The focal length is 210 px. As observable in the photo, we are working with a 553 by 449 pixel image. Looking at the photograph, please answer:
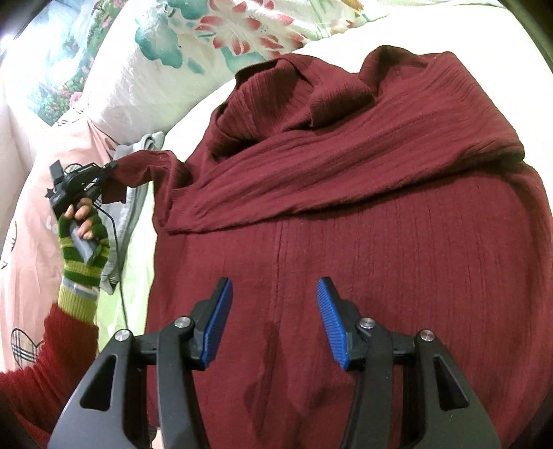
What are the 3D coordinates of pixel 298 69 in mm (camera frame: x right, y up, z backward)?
(38, 241, -260)

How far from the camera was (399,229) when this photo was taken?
0.441 feet

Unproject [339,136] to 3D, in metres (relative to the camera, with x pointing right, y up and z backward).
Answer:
(0.070, 0.096, -0.204)

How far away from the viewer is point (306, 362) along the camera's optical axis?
138mm

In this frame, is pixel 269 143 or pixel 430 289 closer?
pixel 430 289

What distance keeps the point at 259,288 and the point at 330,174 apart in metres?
0.12

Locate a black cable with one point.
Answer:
(120, 269)

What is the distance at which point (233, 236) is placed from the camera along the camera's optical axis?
238 millimetres

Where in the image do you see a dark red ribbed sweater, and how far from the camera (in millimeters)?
(363, 242), 151 millimeters

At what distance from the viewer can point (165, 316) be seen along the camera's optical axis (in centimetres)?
24.7

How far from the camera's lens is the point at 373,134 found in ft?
0.53

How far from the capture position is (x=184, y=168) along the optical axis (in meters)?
0.33

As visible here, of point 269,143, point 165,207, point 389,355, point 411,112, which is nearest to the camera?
point 389,355

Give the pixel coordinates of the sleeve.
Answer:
(145, 169)

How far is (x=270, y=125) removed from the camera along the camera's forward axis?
252 millimetres

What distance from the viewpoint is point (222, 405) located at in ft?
0.50

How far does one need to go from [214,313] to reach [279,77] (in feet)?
0.95

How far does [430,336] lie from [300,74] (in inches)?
13.48

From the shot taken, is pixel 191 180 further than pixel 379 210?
Yes

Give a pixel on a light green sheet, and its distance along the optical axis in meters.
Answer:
(138, 256), 0.409 meters

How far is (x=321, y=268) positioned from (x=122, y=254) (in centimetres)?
51.6
